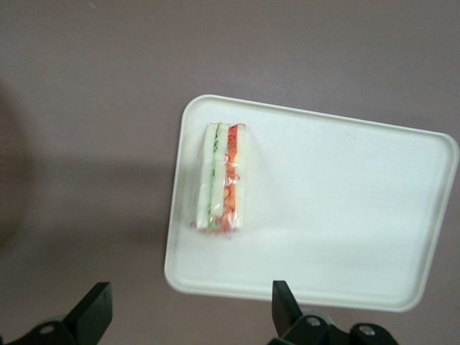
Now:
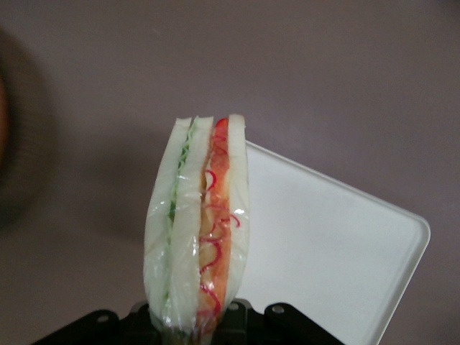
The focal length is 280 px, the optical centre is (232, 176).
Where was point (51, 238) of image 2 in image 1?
[55, 241]
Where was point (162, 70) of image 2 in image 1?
[116, 48]
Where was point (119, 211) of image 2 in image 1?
[112, 201]
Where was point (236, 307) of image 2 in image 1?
on the gripper
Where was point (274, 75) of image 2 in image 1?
[233, 22]
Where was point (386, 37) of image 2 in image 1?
out of view
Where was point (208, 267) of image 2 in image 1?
moved
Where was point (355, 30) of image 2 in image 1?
out of view
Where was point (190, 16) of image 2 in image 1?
out of view
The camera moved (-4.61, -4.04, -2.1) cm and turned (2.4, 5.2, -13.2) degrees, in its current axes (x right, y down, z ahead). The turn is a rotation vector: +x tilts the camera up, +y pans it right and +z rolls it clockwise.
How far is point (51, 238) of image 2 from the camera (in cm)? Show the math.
In image 1: (55, 241)
Lens distortion: small
Corrected for the turn = (55, 241) rotated by (-2.4, -5.2, 13.2) degrees = (3, 210)
Parallax in x = 3 - 51 = -48 px
Pixels from centre = 3 - 232 = -229 px
Depth = (focal length * move right - pixels from centre * move ahead) / parallax = (280 * (-4.61) - (-229) * (-2.1)) / (-48) = (-1290.8 - 480.9) / (-48) = -1771.7 / (-48) = 36.9 cm
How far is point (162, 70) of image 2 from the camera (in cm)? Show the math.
In image 1: (116, 48)
Lens distortion: small
Corrected for the turn = (116, 48) rotated by (-2.4, -5.2, 13.2) degrees = (120, 31)
Parallax in x = 120 - 162 = -42 px
Pixels from centre = 120 - 232 = -112 px
Depth = (focal length * move right - pixels from centre * move ahead) / parallax = (280 * (-4.61) - (-112) * (-2.1)) / (-42) = (-1290.8 - 235.2) / (-42) = -1526 / (-42) = 36.3 cm
